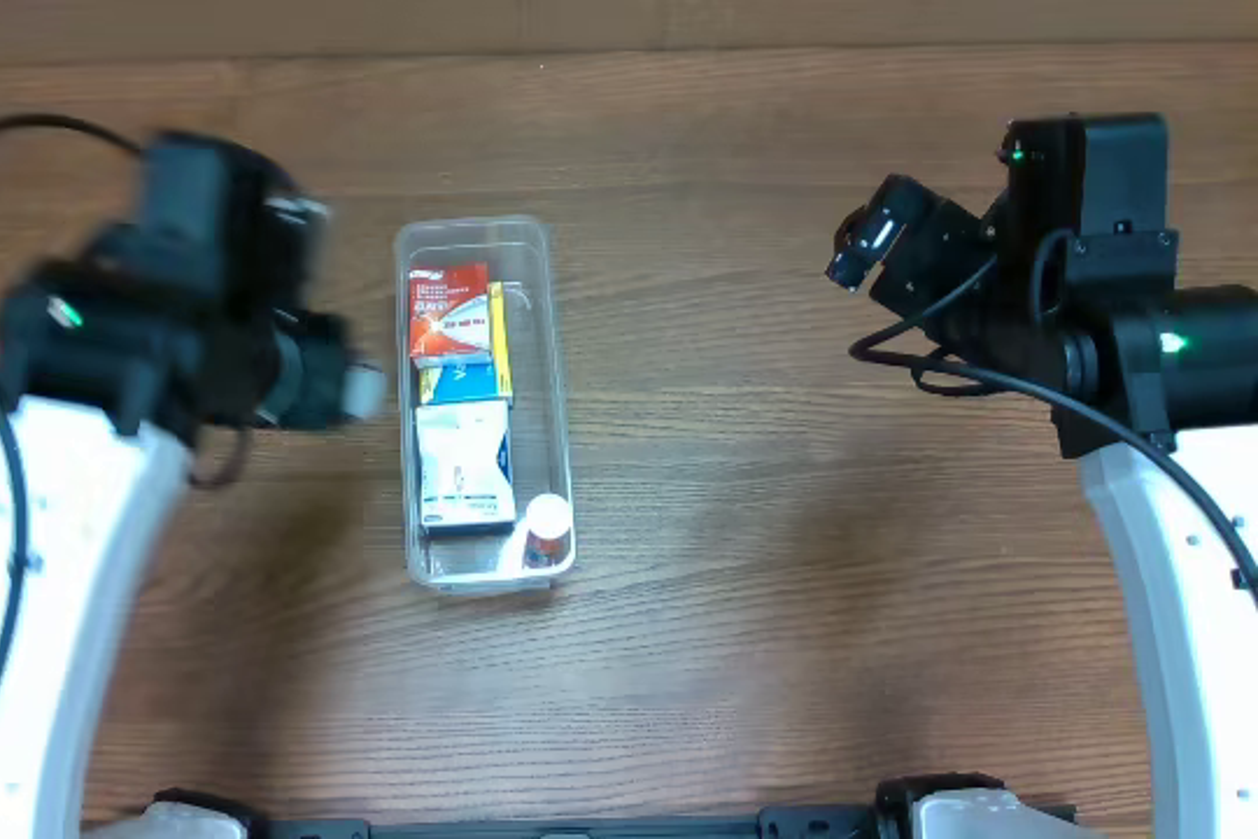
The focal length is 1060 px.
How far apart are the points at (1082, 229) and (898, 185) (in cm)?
14.4
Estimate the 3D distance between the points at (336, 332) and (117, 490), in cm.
20.5
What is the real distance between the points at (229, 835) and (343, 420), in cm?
27.7
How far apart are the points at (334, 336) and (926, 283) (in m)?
0.330
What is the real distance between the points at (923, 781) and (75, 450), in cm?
57.9
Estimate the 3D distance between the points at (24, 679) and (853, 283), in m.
0.472
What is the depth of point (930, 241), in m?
0.585
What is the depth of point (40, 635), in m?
0.393
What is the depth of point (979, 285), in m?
0.546
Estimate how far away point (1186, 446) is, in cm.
41.3
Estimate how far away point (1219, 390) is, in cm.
41.7
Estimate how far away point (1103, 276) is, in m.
0.469
